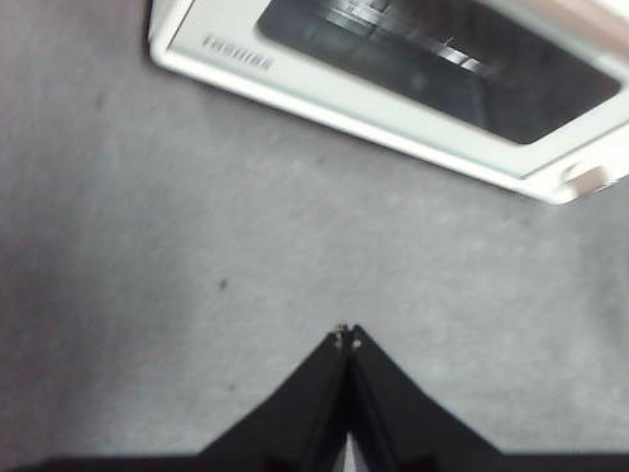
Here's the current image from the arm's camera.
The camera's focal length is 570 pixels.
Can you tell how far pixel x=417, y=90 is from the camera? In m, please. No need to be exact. 0.36 meters
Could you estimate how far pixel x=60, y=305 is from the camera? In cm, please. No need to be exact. 28 centimeters
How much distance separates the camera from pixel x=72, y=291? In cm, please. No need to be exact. 29 centimeters
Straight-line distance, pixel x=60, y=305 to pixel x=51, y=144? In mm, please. 87 millimeters
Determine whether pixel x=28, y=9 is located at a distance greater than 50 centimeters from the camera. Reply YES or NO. NO
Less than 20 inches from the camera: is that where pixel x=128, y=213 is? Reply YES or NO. YES
